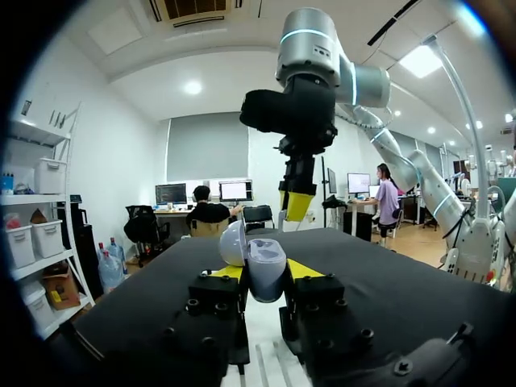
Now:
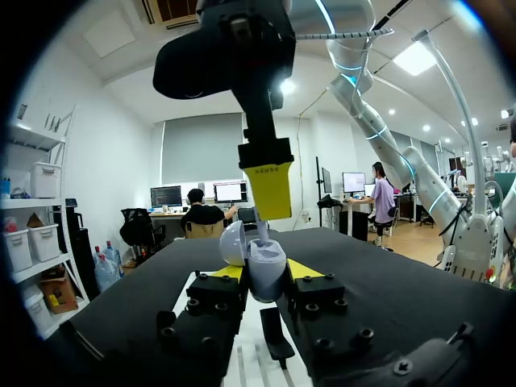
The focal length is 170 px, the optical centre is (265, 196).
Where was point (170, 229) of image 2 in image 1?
[175, 226]
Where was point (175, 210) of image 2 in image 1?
[180, 207]
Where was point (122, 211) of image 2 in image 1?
[127, 208]
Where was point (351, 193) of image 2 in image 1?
[356, 194]
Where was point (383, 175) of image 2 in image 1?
[388, 177]
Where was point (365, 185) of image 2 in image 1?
[370, 186]
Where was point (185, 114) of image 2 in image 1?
[191, 112]
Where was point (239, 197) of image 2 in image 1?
[244, 196]
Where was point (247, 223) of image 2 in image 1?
[252, 222]
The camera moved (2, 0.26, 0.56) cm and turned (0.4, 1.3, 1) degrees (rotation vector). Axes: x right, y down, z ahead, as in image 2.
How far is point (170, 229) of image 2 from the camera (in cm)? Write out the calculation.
Same point in image 1: (175, 226)
Lens distortion: too large to triangulate
Estimated depth ~ 242.3 cm
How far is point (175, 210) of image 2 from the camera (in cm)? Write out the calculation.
Same point in image 1: (180, 207)
Lens distortion: too large to triangulate
Estimated depth ~ 233.5 cm
